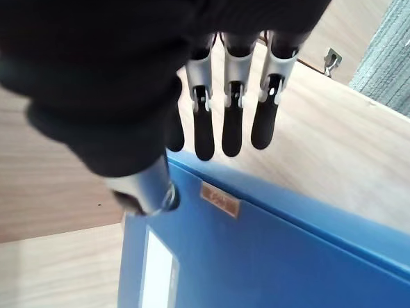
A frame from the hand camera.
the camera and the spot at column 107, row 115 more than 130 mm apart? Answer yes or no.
no

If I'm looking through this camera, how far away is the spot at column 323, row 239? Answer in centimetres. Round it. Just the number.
10

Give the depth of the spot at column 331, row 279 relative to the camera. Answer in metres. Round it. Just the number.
0.09

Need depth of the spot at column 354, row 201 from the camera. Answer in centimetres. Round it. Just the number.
14

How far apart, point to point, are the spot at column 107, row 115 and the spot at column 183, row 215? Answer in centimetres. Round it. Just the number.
11

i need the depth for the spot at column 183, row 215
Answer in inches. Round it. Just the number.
6

